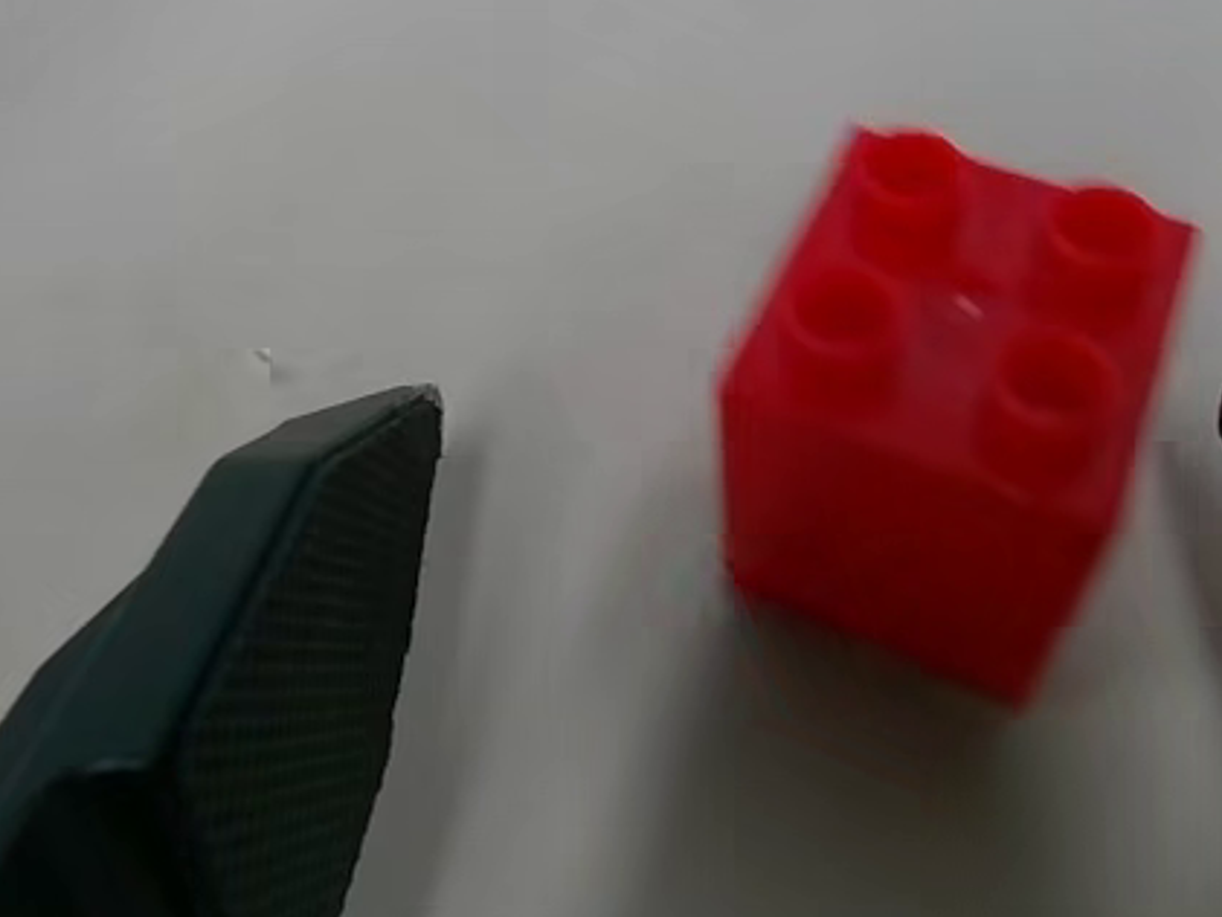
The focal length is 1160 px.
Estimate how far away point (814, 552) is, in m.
0.095
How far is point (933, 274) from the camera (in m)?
0.092
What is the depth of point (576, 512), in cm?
11.0
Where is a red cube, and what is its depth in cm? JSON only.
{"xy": [959, 399], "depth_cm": 8.4}
